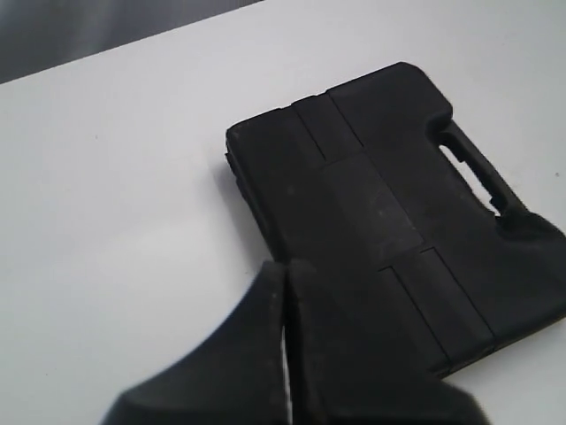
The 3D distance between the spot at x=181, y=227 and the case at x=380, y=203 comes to 19.3 cm.
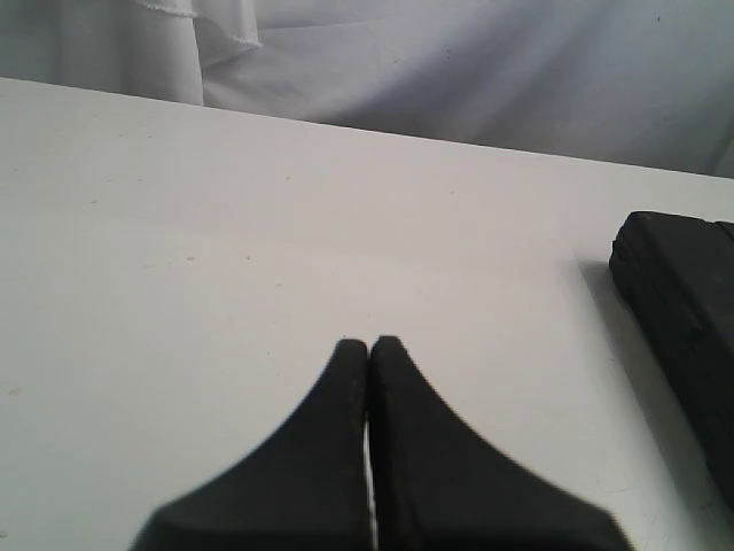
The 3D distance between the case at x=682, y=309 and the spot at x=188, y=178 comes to 41.3 cm.
